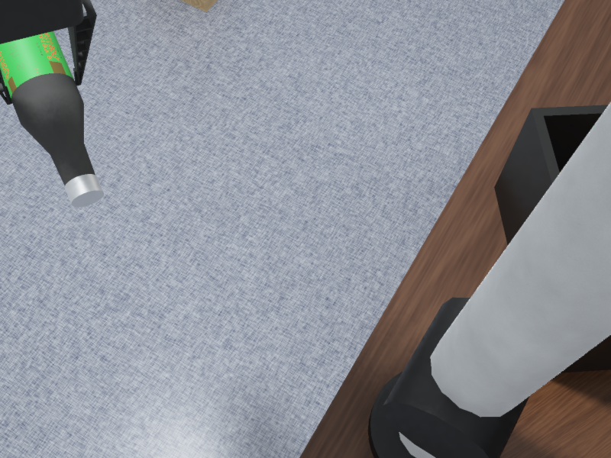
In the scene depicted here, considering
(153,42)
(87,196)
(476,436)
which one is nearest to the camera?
(476,436)

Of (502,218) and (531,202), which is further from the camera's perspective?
(502,218)

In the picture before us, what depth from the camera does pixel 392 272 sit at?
69.81 inches

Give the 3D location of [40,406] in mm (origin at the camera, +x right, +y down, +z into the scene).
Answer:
(-574, 385, 1596)

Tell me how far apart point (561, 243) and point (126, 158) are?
5.455ft

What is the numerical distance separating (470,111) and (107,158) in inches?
38.58

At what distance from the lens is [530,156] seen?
852mm

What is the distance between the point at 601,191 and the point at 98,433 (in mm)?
1441

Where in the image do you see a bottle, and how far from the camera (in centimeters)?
(51, 110), 65.9 centimeters

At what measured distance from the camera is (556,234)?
0.375 meters

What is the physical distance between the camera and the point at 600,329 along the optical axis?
0.415m

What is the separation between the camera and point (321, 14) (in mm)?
2175

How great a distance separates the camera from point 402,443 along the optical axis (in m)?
0.788

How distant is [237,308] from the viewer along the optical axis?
171.8 cm

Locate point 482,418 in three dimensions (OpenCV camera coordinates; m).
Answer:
(0.144, 0.155, 0.601)

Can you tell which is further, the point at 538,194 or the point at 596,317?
the point at 538,194

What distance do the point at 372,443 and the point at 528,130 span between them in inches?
15.65

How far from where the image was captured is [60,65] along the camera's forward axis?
68.2 centimetres
